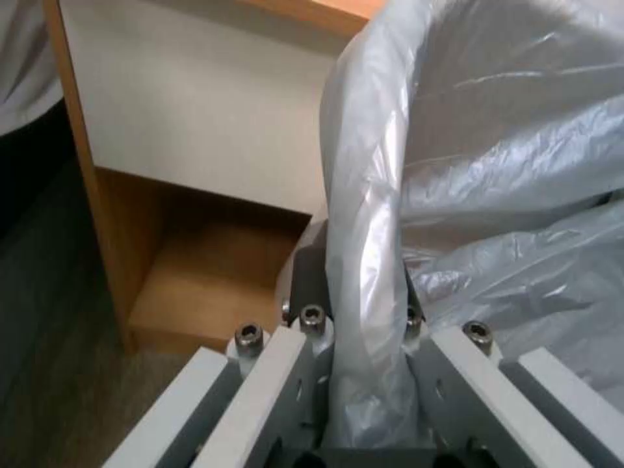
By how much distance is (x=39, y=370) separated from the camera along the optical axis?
0.465m

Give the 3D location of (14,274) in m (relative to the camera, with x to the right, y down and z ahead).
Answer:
(-0.390, 0.040, 0.410)

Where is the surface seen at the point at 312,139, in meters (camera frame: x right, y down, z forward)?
(-0.001, -0.066, 0.298)

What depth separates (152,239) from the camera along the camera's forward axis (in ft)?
1.672

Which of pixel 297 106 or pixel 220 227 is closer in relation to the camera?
pixel 297 106

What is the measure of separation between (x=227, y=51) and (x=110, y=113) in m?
0.121

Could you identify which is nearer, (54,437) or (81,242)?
(54,437)

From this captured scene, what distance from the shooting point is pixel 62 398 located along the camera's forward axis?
453 mm

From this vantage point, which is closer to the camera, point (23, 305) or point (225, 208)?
point (23, 305)

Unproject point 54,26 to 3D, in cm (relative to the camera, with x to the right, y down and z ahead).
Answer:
(-20.6, -12.3, 25.0)

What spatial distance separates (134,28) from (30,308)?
0.391m

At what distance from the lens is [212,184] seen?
1.059ft

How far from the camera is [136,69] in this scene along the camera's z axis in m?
0.265

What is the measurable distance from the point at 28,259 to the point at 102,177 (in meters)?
0.207

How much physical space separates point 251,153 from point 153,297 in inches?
11.85

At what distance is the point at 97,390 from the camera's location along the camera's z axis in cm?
46.9

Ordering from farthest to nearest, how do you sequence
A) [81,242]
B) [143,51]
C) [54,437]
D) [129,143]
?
[81,242] > [54,437] > [129,143] > [143,51]

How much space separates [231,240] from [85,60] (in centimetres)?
35.4

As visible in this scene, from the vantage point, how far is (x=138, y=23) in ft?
0.810

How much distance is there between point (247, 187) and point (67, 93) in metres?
0.168

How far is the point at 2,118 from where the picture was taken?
28.1 centimetres

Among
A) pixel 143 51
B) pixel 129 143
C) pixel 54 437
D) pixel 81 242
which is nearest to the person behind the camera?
pixel 143 51

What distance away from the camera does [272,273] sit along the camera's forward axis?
0.574 meters
